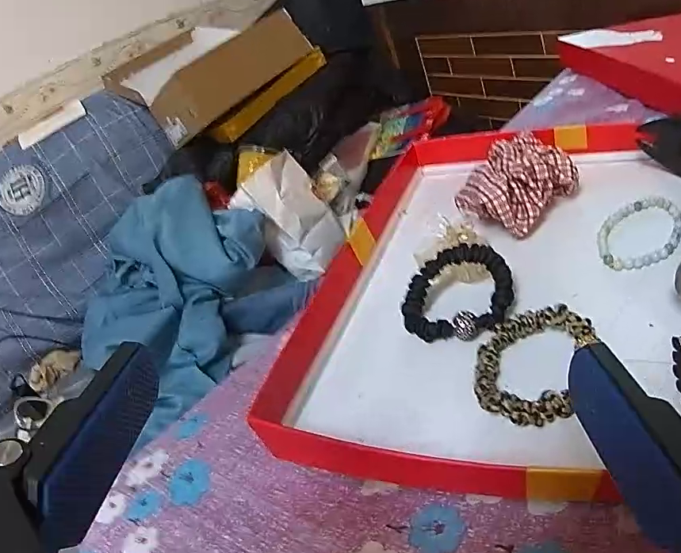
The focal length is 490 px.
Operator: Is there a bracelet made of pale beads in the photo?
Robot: Yes, there is.
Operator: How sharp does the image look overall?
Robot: Slightly soft
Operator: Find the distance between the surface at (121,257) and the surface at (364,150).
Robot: 23.1 inches
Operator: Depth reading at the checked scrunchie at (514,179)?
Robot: 10.6 inches
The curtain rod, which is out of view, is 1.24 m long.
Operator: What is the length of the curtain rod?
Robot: The curtain rod is 1.24 m long.
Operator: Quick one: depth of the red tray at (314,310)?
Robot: 9.7 inches
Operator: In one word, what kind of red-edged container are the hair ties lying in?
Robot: Box
